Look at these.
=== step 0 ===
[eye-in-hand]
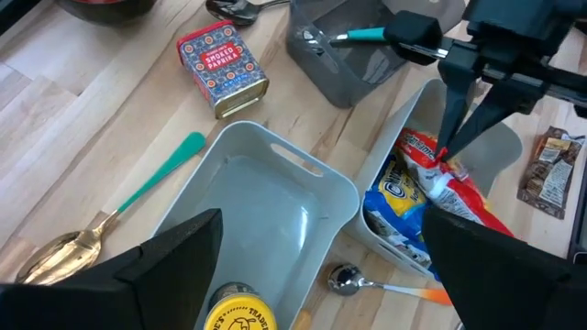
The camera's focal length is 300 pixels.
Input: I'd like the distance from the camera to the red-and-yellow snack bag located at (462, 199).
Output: I'd estimate 25.2 cm.
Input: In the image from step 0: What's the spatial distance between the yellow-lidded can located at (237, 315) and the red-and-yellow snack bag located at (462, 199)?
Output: I'd say 20.2 cm.
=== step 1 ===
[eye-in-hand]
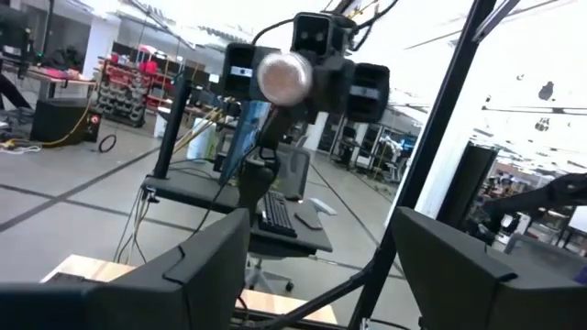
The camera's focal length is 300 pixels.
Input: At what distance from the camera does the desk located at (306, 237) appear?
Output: It's roughly 126.0 cm from the lens.
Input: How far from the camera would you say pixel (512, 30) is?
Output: The depth is 401.3 cm.
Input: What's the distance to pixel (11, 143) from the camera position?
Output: Roughly 342.3 cm.
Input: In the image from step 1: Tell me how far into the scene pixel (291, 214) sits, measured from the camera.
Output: 143.0 cm.
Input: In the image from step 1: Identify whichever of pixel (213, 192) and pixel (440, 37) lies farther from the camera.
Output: Pixel (440, 37) is further away.
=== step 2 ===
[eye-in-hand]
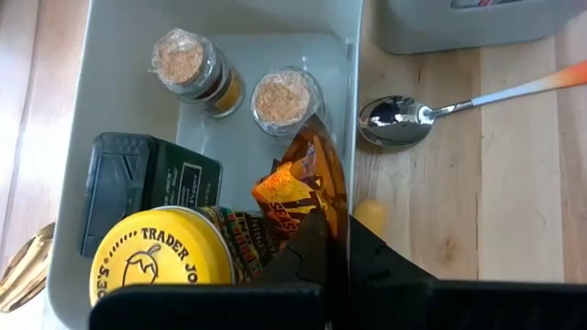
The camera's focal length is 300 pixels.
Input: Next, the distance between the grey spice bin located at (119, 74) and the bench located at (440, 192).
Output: I'd say 20.6 cm.
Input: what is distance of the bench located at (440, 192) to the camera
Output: Somewhere near 18.6 cm.
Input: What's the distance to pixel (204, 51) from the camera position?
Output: It's about 15.9 cm away.
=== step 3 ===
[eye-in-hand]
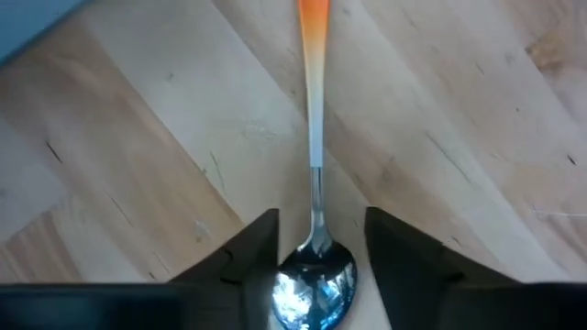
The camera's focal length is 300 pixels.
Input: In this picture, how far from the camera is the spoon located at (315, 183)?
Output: It's about 11.5 cm away.
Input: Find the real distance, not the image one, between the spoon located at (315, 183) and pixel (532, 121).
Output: ~9.5 cm
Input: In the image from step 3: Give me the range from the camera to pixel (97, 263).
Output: I'd estimate 11.1 cm.
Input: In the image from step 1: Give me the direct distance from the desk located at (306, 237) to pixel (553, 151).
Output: 469.7 cm
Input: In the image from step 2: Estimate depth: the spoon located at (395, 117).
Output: Somewhere near 17.5 cm.
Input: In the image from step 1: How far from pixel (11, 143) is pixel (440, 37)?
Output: roughly 594.3 cm
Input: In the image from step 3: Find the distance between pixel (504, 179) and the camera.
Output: 12.2 cm, roughly.
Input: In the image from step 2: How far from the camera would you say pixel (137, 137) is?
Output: Around 13.5 cm.
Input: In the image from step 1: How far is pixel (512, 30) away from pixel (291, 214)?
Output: roughly 447.3 cm
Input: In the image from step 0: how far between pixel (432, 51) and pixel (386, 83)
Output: approx 14.2 cm
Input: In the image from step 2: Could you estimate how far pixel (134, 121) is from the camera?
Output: Roughly 18.3 cm.
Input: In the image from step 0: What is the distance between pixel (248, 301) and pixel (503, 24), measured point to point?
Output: Estimated: 24.8 cm.
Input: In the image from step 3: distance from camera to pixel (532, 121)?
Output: 12.2 cm, roughly.
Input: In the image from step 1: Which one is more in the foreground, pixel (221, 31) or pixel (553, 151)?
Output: Closer: pixel (553, 151)
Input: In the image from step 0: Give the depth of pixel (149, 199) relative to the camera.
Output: Maybe 30.1 cm.
